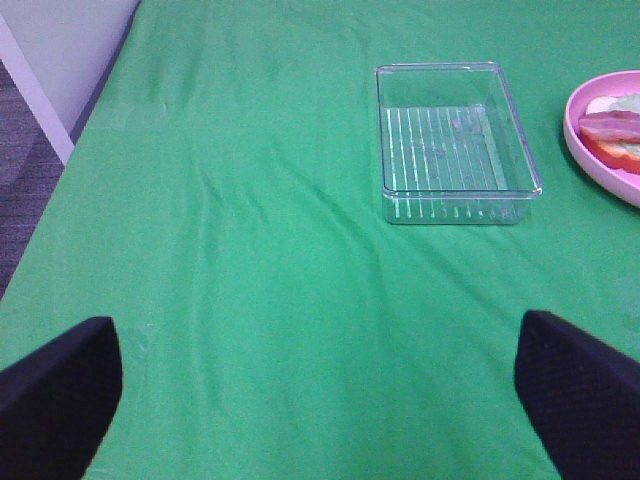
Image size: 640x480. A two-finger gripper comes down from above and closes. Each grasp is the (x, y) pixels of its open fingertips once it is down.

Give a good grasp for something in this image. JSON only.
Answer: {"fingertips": [[480, 137], [529, 129]]}

